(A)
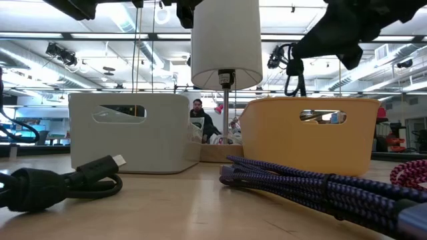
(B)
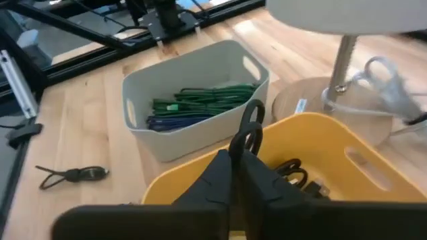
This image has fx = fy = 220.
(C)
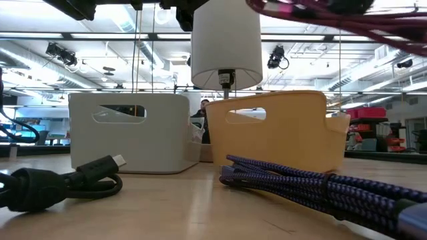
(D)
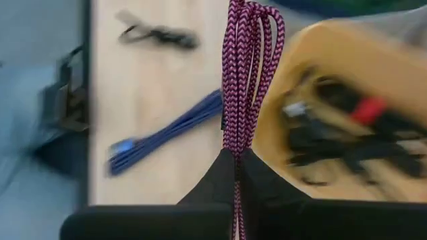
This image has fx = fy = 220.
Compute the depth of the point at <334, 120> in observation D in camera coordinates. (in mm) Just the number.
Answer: 227
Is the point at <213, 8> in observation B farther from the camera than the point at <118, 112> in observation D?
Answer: Yep.
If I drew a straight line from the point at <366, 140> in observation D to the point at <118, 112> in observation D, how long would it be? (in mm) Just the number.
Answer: 282
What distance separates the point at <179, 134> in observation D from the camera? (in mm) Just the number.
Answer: 258
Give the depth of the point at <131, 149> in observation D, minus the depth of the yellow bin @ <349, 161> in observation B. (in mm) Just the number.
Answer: 41
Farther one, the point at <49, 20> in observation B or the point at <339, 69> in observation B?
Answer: point at <49, 20> in observation B
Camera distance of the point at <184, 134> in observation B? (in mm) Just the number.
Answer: 276
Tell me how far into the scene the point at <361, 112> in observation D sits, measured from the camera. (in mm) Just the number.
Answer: 223
